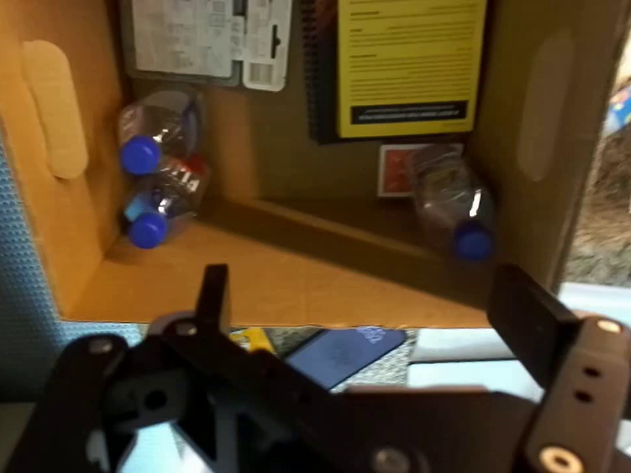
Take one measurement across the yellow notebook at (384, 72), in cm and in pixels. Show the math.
True size ≈ 18.2 cm
Edge pixels: (303, 72), (481, 72)
Size in the image = 481 − 303 = 178 px
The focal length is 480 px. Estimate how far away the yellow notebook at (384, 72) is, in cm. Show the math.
Depth = focal length × true size ÷ size in the image = 480 × 18.2 ÷ 178 = 49.1 cm
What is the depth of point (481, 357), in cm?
55.0
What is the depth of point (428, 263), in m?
0.461
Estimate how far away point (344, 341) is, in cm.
55.0
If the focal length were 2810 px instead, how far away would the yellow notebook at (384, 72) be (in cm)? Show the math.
Depth = focal length × true size ÷ size in the image = 2810 × 18.2 ÷ 178 = 287.3 cm
